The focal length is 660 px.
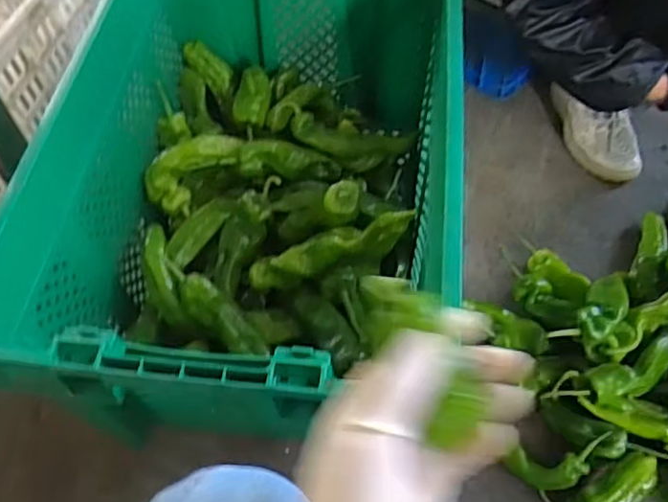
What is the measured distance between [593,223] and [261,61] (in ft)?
1.808

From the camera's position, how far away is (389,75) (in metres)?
0.935

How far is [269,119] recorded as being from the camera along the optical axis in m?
0.859

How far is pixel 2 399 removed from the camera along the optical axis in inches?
36.47

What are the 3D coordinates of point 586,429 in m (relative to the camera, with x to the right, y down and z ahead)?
(0.300, 0.212, 0.783)

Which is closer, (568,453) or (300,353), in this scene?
(300,353)

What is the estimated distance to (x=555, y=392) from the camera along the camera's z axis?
0.825 meters

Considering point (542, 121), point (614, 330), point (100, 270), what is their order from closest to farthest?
point (100, 270)
point (614, 330)
point (542, 121)

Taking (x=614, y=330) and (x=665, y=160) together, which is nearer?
(x=614, y=330)

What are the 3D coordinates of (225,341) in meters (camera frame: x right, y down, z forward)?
(-0.116, 0.096, 0.702)

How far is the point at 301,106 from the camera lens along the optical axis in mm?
872

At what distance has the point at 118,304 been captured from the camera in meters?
0.758

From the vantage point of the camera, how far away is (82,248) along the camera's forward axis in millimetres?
677

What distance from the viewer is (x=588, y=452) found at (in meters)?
0.771

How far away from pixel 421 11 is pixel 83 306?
0.544m

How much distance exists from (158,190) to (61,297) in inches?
7.39

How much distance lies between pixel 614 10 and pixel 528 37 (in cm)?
11.3

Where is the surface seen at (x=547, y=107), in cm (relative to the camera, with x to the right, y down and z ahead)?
(37.0, -24.8, 113.7)

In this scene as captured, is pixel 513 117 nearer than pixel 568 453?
No

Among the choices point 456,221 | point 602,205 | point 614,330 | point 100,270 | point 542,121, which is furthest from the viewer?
point 542,121

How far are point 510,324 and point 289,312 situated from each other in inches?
12.85

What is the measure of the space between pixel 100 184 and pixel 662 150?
876mm

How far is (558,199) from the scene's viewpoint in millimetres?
1035
